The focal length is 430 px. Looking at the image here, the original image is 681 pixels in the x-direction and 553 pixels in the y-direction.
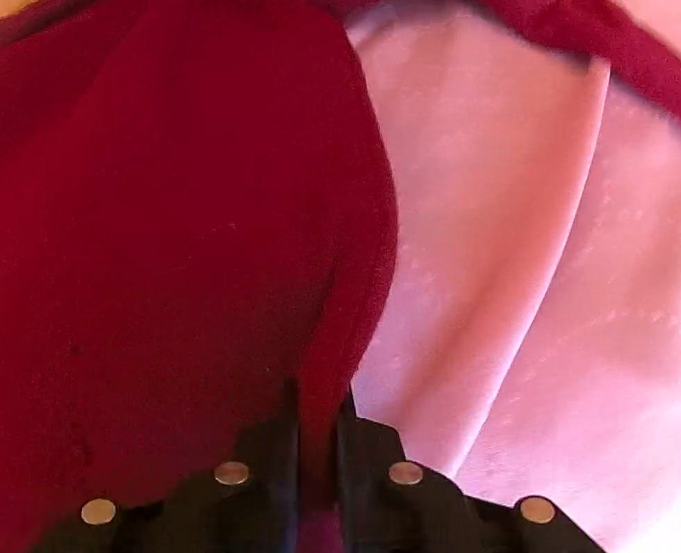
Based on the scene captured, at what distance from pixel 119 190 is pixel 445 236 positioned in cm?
12.6

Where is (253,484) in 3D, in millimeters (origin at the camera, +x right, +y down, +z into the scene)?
(-16, 40, 74)

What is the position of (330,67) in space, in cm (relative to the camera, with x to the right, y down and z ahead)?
(-0.3, -9.5, 18.0)

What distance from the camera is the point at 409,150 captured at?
6.47 inches

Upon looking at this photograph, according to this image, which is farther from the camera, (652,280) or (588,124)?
(588,124)

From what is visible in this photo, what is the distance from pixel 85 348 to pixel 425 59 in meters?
0.200

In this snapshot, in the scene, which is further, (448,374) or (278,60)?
(278,60)

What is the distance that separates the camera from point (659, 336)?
0.119m

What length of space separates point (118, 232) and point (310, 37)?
0.133 m

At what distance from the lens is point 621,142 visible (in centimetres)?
16.0

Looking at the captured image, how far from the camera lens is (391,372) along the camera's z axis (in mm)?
123

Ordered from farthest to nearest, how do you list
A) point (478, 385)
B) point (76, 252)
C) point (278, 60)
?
1. point (278, 60)
2. point (76, 252)
3. point (478, 385)

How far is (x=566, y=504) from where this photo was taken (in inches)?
3.85

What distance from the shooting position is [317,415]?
106mm

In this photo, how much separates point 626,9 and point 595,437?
30.1 centimetres

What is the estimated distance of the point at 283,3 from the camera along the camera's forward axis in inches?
8.13

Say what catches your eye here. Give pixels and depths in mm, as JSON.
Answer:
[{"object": "sheet", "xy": [625, 308], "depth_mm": 125}, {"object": "sleeve", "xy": [625, 44], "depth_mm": 181}]

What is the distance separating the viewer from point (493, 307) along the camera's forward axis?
0.128m
